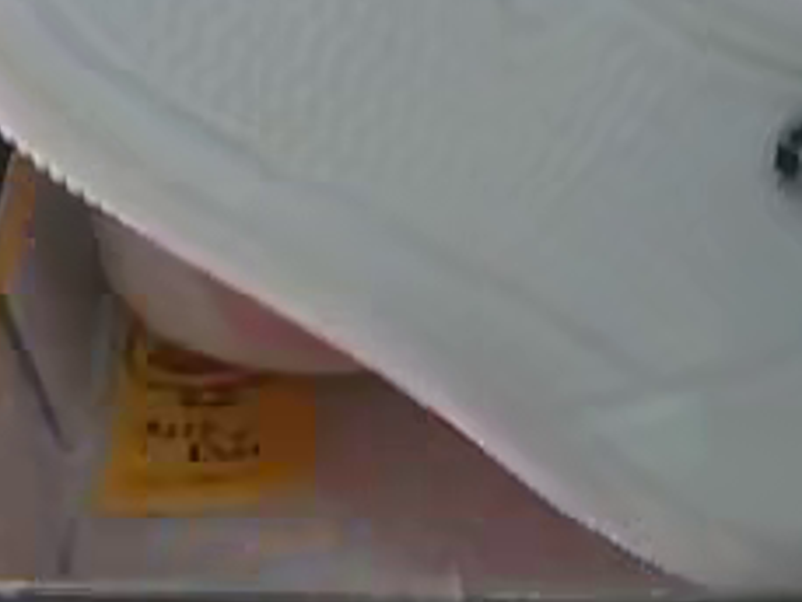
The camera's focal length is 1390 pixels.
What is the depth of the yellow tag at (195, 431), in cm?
25.3
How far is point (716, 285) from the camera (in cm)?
16.7
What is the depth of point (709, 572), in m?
0.167
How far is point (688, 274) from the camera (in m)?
0.166
